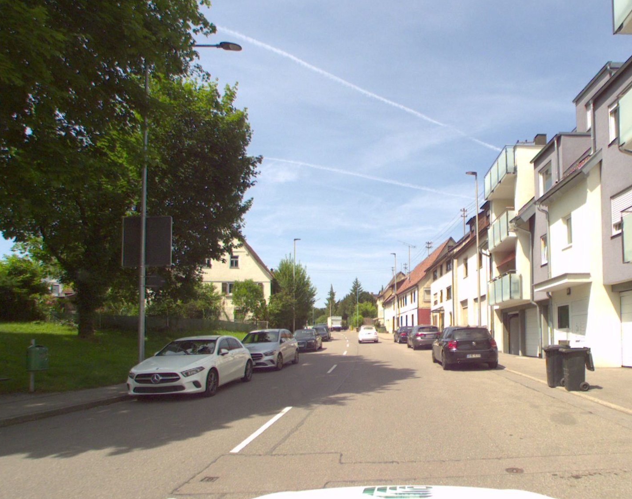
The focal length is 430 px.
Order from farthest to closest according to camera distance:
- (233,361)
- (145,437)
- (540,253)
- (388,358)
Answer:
(388,358) → (540,253) → (233,361) → (145,437)

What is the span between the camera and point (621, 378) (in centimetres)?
888

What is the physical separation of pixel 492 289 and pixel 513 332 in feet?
10.5

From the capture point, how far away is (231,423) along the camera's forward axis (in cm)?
698

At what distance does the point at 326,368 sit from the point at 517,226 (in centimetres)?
1018

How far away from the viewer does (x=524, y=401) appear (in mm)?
7260

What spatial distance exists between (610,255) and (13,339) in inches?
797

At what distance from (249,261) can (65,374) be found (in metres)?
29.9

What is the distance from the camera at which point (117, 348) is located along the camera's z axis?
719 inches

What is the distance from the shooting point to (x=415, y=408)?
23.7 ft

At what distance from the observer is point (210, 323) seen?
2804 cm

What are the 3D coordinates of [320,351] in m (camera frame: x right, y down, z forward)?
(0.37, 6.40, 27.16)

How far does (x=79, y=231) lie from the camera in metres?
19.9

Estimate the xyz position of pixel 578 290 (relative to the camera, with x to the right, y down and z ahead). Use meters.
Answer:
(8.53, 1.23, 12.70)

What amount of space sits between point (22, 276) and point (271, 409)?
21833mm

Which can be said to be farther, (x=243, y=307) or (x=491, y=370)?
(x=243, y=307)

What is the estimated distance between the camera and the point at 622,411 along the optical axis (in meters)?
5.97

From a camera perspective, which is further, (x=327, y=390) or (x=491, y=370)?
(x=491, y=370)

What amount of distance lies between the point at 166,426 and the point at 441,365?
10110 mm

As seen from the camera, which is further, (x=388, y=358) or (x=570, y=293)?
(x=388, y=358)

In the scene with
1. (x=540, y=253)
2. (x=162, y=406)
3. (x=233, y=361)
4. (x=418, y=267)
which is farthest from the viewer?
(x=418, y=267)

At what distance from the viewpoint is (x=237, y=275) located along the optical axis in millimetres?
42185

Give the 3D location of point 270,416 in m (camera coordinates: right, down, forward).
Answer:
(-0.76, 2.85, 7.35)
